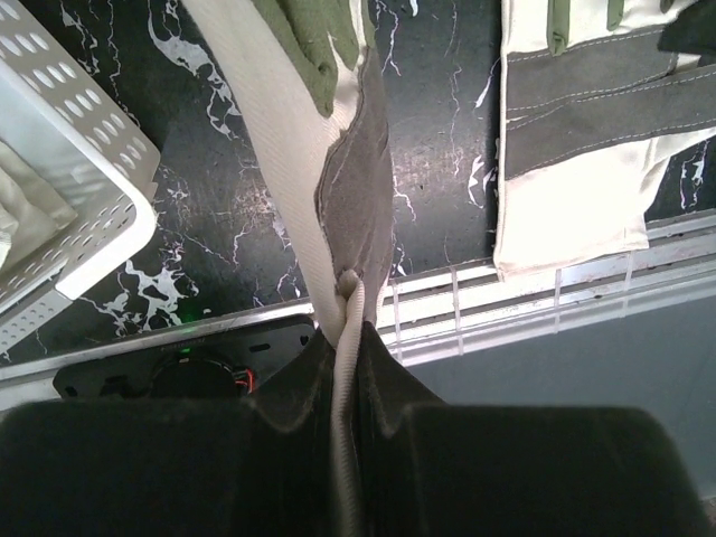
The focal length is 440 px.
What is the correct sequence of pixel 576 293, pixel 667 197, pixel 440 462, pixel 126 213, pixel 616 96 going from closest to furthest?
pixel 440 462 → pixel 126 213 → pixel 616 96 → pixel 667 197 → pixel 576 293

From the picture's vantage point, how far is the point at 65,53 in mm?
217

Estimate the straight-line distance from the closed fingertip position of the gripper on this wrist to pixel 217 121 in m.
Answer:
0.169

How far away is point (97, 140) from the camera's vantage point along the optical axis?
0.628 feet

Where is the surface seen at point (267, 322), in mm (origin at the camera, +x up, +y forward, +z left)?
(-39, 339, 63)

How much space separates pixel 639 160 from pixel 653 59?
0.066m

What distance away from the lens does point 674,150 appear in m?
0.307

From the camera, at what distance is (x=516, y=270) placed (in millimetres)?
355

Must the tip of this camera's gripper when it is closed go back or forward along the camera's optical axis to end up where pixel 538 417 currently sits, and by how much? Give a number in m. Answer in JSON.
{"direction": "back", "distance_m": 0.116}

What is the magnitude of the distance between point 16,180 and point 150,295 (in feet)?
0.345

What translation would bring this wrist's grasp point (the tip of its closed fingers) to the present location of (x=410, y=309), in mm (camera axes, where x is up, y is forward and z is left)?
(-11, 208, -50)

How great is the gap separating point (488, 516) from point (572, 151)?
32.9 centimetres

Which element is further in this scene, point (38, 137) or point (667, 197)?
point (667, 197)

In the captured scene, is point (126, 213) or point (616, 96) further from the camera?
point (616, 96)

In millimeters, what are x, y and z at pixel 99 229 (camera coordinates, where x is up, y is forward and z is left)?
(22, 225, 130)

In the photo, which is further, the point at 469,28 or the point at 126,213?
the point at 469,28

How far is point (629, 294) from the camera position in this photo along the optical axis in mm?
391

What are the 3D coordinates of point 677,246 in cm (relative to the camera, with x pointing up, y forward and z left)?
(2.2, 37.3, -28.2)

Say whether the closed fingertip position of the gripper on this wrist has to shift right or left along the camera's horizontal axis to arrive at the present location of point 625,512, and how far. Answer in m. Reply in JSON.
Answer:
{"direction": "right", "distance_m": 0.019}

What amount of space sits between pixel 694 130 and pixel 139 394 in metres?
0.453

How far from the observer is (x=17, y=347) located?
314mm

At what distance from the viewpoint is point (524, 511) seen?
1.13 inches

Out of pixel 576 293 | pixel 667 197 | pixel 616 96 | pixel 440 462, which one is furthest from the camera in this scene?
pixel 576 293

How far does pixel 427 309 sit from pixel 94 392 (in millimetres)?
270

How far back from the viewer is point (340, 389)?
99 millimetres

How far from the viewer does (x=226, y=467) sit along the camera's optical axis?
0.031 m
